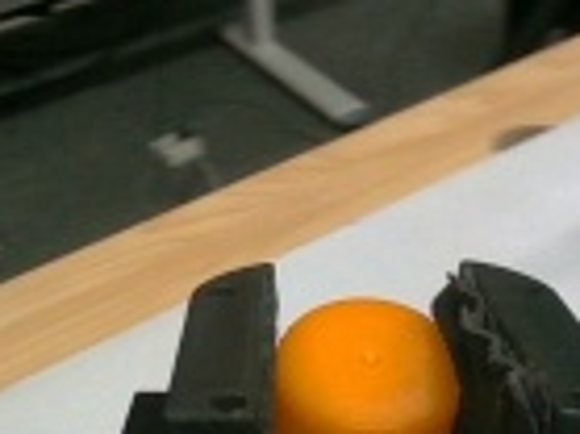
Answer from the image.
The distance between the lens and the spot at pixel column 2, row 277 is 144.5 cm.
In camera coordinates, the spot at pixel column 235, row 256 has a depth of 49.9 cm.
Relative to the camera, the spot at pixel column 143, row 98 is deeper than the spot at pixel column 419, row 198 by 139.8 cm.
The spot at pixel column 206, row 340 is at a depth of 8.6 cm.
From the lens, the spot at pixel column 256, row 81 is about 191.8 cm away.
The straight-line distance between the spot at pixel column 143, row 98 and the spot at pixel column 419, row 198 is 146.4 cm.
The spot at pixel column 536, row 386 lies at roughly 7.5 cm from the camera.
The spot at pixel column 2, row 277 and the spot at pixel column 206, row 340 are 143.5 cm apart.
